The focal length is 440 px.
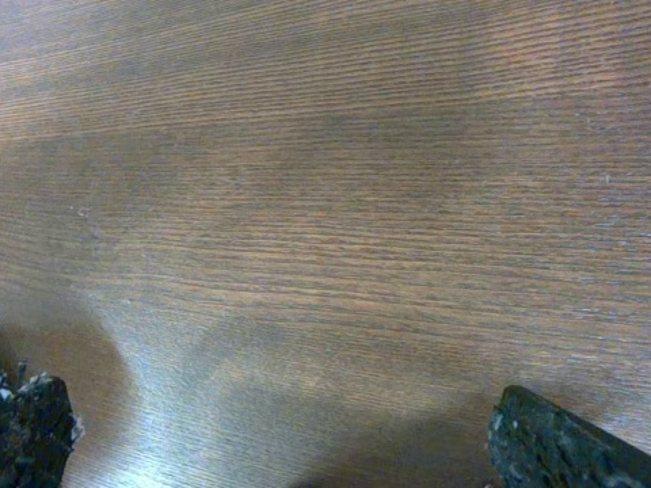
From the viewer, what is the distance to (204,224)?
0.24 metres

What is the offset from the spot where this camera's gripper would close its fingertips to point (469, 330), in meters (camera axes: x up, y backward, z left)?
(-0.002, -0.100, -0.070)

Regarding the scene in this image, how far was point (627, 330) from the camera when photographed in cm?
17.7

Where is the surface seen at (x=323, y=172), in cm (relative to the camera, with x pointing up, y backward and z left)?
(3.5, -22.0, 0.2)

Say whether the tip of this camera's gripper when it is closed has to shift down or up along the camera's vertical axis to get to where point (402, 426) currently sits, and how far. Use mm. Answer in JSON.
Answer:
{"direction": "down", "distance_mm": 47}

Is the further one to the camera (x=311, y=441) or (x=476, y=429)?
(x=311, y=441)

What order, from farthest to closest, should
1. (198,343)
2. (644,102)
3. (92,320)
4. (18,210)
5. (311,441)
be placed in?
1. (18,210)
2. (92,320)
3. (198,343)
4. (311,441)
5. (644,102)

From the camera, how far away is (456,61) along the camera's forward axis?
20.4cm

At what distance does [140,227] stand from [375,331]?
0.15 metres

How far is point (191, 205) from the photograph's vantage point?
0.24m

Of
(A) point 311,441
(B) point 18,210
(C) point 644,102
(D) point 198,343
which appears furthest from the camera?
(B) point 18,210

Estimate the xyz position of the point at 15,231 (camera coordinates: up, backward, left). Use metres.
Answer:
(0.009, -0.288, 0.216)

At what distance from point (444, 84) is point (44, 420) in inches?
7.74

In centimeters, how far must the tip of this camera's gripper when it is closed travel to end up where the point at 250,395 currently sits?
14.0

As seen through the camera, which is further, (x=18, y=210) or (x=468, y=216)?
(x=18, y=210)

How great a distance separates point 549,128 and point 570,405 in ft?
0.37

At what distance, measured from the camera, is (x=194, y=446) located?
0.23m

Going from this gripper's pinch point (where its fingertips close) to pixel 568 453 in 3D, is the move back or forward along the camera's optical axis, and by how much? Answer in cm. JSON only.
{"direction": "back", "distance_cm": 2.0}

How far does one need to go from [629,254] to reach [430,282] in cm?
7.5

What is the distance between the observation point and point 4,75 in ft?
0.99

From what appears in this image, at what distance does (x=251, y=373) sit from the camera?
225 millimetres

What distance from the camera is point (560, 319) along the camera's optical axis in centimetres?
18.4

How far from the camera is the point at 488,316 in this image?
0.19 meters

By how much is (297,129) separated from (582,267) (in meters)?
0.14

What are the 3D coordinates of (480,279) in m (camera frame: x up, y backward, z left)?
(-0.015, -0.195, -0.066)

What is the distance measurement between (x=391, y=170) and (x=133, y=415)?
0.20 metres

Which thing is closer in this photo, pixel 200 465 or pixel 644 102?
pixel 644 102
